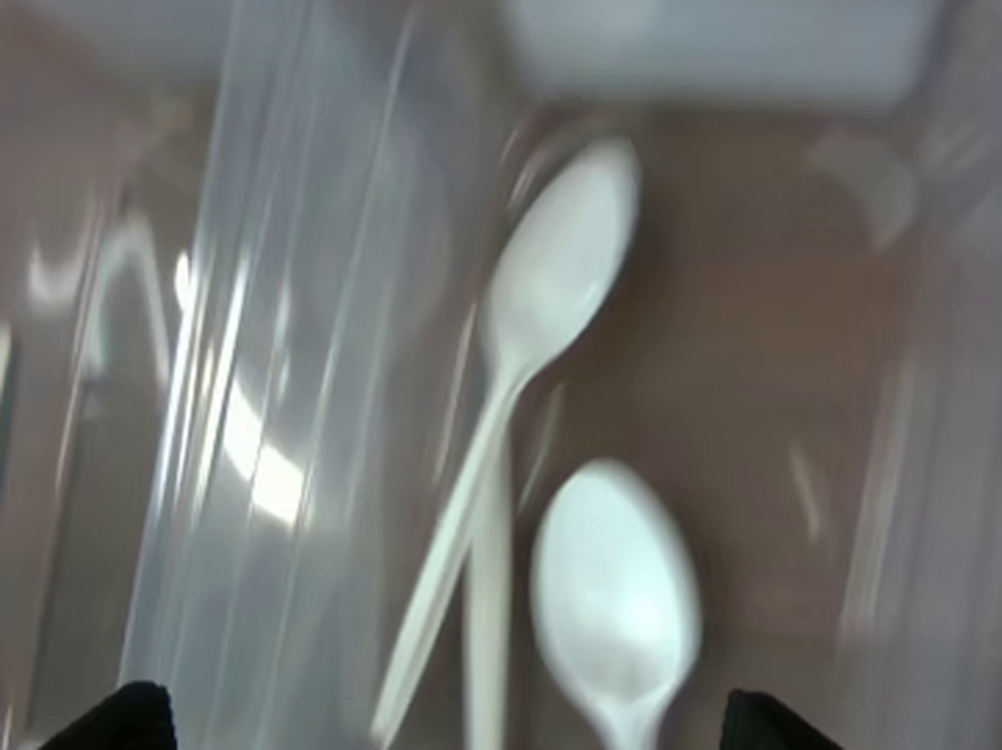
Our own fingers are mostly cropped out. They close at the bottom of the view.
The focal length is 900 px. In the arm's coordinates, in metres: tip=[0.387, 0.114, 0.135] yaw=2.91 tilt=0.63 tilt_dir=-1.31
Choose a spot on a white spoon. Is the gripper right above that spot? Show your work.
White spoon: at (615, 610)
Where the gripper would land: (630, 603)
Error right in the image ≈ -0.004 m
Error up in the image ≈ -0.002 m
Image right, in the arm's axes = (cos(yaw), sin(yaw)) = (cos(2.91), sin(2.91)) = (-0.973, 0.230)
Image up, in the arm's axes = (-sin(yaw), cos(yaw)) = (-0.230, -0.973)
Move = error right × image right + error up × image up = -0.004 × (-0.973, 0.230) + (-0.002) × (-0.230, -0.973) = (0.004, 0.001) m
Goal = tip + move = (0.387, 0.114) + (0.004, 0.001) = (0.391, 0.115) m
Distance to move = √(0.004² + 0.001²) = 0.004 m
Lined up (within 0.02 m)? 0.004 < 0.02, so yes
